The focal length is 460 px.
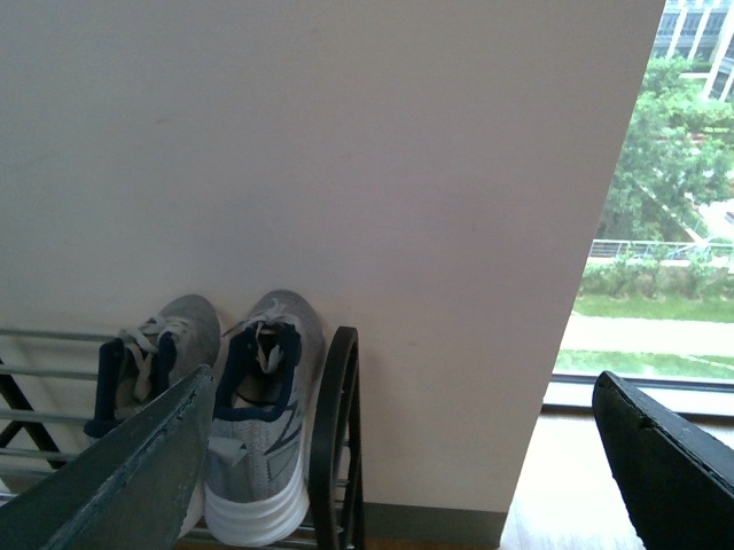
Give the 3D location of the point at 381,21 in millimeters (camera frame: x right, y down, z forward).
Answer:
(12, -218, 380)

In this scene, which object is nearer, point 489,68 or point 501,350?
point 489,68

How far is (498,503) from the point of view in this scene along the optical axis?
0.718m

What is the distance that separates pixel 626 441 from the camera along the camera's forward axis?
8.7cm

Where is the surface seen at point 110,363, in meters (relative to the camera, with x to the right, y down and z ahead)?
(-0.216, 0.070, 0.381)

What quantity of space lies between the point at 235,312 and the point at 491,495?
48.7 cm

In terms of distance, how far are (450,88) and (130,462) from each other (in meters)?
0.401

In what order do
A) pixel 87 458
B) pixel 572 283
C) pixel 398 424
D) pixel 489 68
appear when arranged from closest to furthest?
pixel 87 458 < pixel 489 68 < pixel 572 283 < pixel 398 424

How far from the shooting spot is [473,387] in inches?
22.80

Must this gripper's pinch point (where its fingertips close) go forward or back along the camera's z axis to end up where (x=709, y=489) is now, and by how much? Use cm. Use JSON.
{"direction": "back", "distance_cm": 3.1}

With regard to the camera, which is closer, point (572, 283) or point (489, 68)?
point (489, 68)

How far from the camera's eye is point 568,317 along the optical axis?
51.6 centimetres

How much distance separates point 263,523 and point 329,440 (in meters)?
0.084

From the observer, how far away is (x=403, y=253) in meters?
0.487

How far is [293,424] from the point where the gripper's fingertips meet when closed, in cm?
28.4

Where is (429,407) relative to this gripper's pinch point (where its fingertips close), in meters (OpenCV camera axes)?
(0.074, 0.145, 0.499)

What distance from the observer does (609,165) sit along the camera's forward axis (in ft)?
1.393

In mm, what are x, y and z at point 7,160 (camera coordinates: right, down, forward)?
(-374, -124, 470)

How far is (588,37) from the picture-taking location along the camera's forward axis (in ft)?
1.219

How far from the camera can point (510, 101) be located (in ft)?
1.319

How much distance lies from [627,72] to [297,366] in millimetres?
375

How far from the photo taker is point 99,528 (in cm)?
6.4

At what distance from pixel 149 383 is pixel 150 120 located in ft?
0.821

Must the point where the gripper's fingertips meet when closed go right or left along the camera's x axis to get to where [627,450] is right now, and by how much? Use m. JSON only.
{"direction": "right", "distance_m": 0.042}

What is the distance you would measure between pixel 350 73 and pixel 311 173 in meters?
0.100

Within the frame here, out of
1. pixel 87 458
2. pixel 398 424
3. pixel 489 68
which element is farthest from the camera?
pixel 398 424
